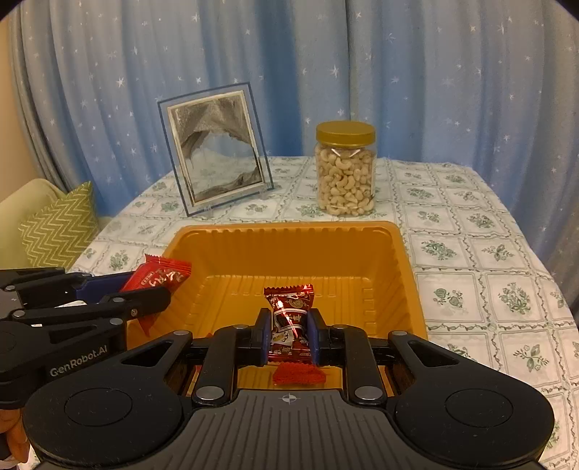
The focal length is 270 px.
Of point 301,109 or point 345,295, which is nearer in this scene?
point 345,295

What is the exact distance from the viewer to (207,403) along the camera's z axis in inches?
2.09

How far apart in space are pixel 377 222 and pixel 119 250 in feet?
1.397

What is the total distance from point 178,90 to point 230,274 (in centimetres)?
63.2

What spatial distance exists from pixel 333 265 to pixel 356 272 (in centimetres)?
2.9

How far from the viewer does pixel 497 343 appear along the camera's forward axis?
0.703 feet

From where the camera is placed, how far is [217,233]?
12.73 inches

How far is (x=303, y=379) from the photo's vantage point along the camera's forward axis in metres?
0.211

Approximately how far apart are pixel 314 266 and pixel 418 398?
10.70 inches

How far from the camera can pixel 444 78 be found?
46.9 centimetres

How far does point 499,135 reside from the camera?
0.540 meters

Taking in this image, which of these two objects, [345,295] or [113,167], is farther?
[113,167]

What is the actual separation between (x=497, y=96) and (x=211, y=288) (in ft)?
2.687

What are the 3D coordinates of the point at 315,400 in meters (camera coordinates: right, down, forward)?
(0.006, 0.034, 0.055)

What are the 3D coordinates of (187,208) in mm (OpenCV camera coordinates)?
(-177, -73, 452)

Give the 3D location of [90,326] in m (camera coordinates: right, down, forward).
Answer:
(-0.088, 0.034, 0.094)

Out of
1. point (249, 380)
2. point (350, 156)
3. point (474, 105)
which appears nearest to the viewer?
point (249, 380)

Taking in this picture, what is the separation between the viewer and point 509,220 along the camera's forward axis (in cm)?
36.6

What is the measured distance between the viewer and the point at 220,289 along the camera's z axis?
33.3 centimetres

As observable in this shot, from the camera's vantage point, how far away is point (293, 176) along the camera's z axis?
57.1 centimetres

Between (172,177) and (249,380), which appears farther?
(172,177)

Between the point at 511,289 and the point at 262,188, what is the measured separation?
0.445m

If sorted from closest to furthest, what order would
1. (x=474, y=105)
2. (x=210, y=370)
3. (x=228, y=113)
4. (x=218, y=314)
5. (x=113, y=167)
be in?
(x=210, y=370), (x=218, y=314), (x=228, y=113), (x=474, y=105), (x=113, y=167)
